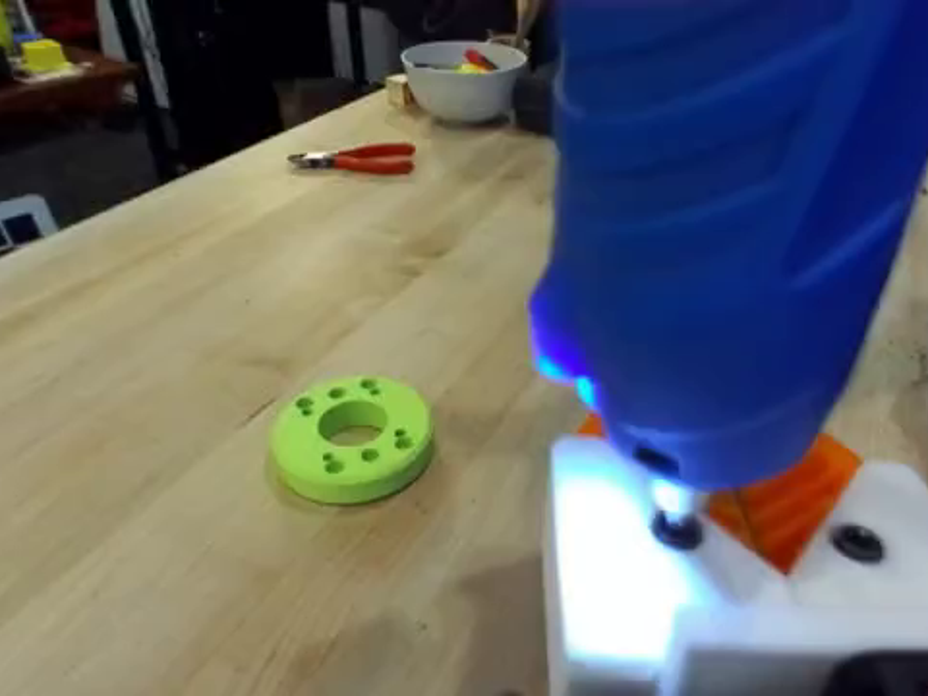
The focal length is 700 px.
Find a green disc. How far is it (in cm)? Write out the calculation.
Pixel: (345, 474)
Edge pixels: (271, 440), (432, 440)
Apparent size = 432 - 271 = 161 px
Actual size ~ 8.7 cm
Depth = focal length * actual size / apparent size = 700 * 8.7 / 161 = 37.8 cm
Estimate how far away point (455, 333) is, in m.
0.50
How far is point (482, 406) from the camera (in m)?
0.44
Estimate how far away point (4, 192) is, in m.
2.75
